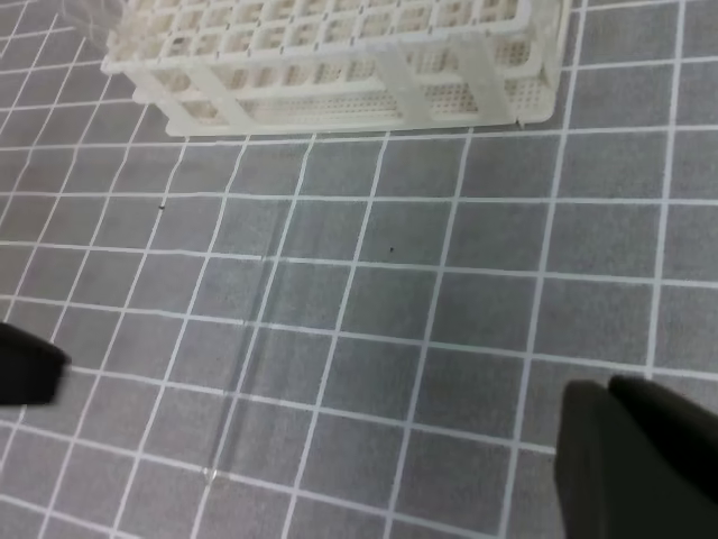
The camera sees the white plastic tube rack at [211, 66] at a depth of 364 millimeters.
